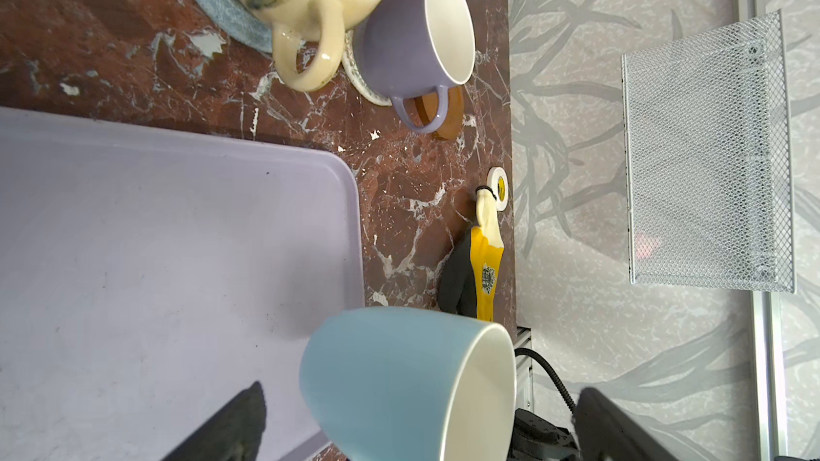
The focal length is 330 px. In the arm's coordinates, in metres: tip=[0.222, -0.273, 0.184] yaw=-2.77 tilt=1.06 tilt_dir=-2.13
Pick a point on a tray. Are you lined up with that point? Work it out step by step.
Tray: at (158, 258)
Spot straight below the gripper: (173, 328)
Error right in the image ≈ -0.010 m
Error up in the image ≈ 0.038 m
Image right, in the arm's axes = (cos(yaw), sin(yaw)) = (cos(-2.77), sin(-2.77)) = (-0.932, -0.363)
Image up, in the arm's axes = (-sin(yaw), cos(yaw)) = (0.363, -0.932)
Move = error right × image right + error up × image up = -0.010 × (-0.932, -0.363) + 0.038 × (0.363, -0.932) = (0.023, -0.032) m
Target = tip + move = (0.222, -0.273) + (0.023, -0.032) = (0.245, -0.305) m
Length of the move = √(0.023² + (-0.032)²) = 0.039 m
Lined up (within 0.02 m)? 0.039 ≥ 0.02, so no
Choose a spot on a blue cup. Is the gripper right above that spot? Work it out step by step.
Blue cup: at (405, 373)
Spot straight below the gripper: (173, 328)
Error right in the image ≈ 0.038 m
Error up in the image ≈ -0.008 m
Image right, in the arm's axes = (cos(yaw), sin(yaw)) = (cos(-2.77), sin(-2.77)) = (-0.932, -0.363)
Image up, in the arm's axes = (-sin(yaw), cos(yaw)) = (0.363, -0.932)
Move = error right × image right + error up × image up = 0.038 × (-0.932, -0.363) + (-0.008) × (0.363, -0.932) = (-0.038, -0.006) m
Target = tip + move = (0.222, -0.273) + (-0.038, -0.006) = (0.184, -0.279) m
Length of the move = √((-0.038)² + (-0.006)²) = 0.038 m
Lined up (within 0.02 m)? 0.038 ≥ 0.02, so no
